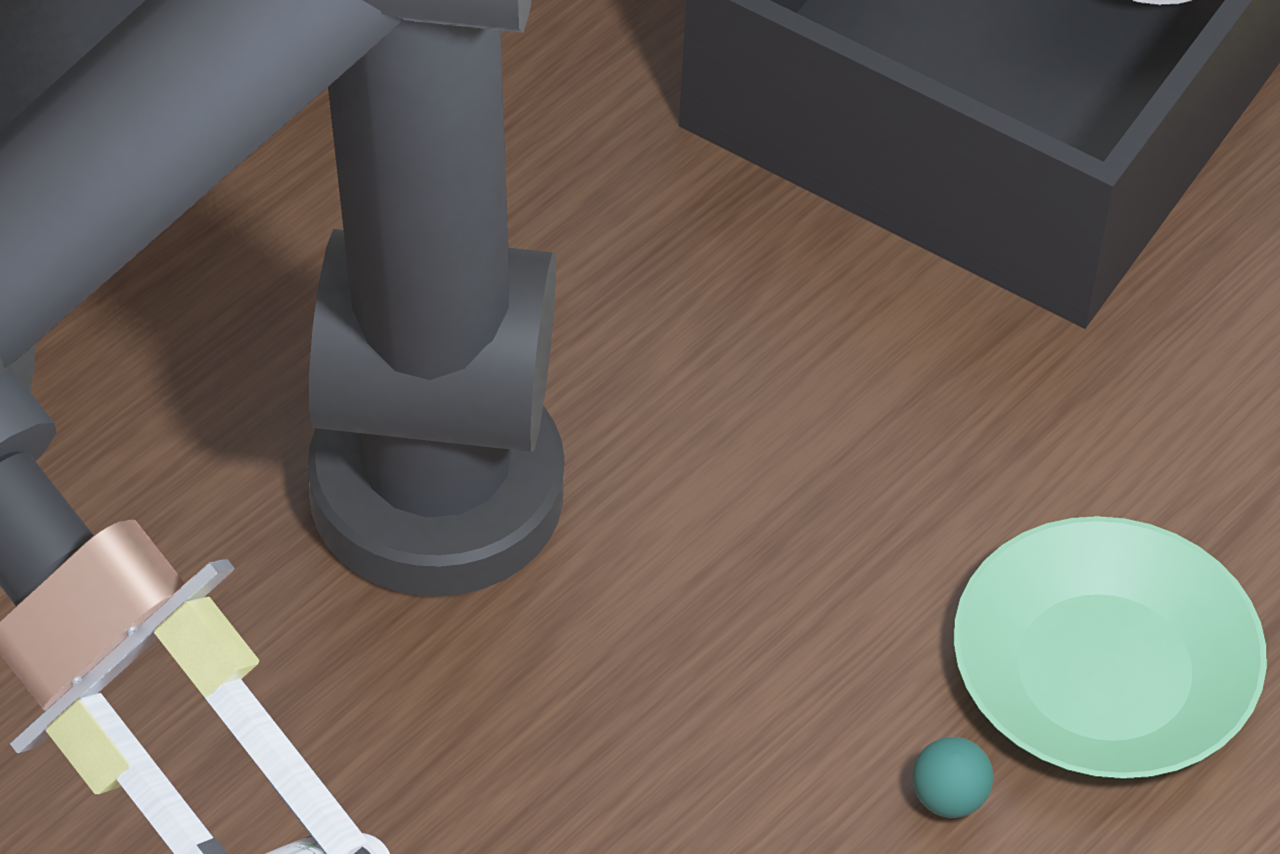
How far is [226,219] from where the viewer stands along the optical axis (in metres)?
2.206

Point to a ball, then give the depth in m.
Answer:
[952,777], 1.963 m

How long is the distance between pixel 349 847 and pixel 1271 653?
1.927 ft

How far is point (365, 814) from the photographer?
198.3 cm

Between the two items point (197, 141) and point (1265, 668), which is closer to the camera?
point (197, 141)

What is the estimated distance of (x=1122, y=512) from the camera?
2.107 metres

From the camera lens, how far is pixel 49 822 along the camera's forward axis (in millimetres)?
1975

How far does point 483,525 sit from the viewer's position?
2046 mm

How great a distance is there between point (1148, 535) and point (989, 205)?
0.675 feet

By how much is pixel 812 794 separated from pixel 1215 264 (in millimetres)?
414

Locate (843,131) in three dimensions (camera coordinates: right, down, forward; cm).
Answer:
(11.0, -16.0, 217.7)

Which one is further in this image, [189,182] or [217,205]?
[217,205]

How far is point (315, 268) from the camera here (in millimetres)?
2188

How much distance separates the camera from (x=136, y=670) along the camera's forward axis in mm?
2029

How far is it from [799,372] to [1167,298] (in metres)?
0.210

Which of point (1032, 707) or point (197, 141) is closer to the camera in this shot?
point (197, 141)

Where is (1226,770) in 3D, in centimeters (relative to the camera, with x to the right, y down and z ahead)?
(29.4, 17.2, 201.4)

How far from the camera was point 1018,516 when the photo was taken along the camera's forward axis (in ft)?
6.901
